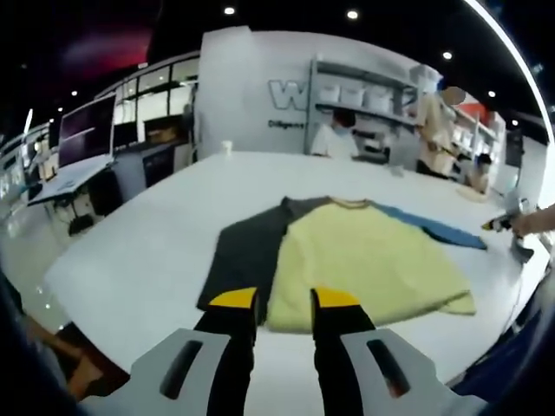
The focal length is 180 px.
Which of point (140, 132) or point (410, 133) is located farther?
point (140, 132)

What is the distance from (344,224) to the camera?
1.278 feet

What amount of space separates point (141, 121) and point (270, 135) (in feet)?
9.772

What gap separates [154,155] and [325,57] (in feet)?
9.080

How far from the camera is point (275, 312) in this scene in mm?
197

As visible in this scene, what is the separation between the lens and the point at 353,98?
1.861 m

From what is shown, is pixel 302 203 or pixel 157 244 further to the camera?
pixel 302 203

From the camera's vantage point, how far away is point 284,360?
0.144 metres

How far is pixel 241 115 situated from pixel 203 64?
3.635ft

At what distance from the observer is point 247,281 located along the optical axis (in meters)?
0.244

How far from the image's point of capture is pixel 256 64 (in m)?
2.113

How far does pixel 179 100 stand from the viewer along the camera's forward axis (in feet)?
9.007

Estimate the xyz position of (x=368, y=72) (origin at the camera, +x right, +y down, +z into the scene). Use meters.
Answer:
(1.131, -1.788, 1.737)

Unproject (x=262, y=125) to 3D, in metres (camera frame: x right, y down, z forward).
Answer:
(-0.295, -1.261, 2.590)

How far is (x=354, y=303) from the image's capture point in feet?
0.275

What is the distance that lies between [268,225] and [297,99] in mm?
2654

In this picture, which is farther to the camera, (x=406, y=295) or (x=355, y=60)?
(x=355, y=60)

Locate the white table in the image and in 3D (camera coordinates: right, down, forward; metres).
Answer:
[130,251], at (-0.289, 0.082, 0.258)
